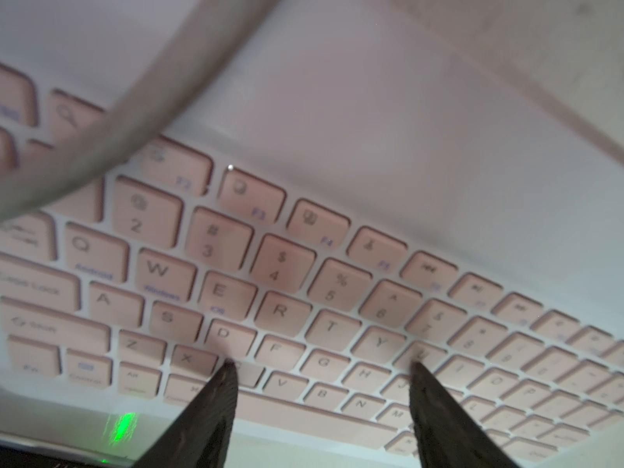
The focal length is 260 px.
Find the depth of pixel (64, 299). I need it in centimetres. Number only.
8.1
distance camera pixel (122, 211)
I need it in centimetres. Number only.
6.8
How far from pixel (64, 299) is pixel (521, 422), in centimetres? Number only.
19.2
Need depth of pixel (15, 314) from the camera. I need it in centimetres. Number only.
8.4
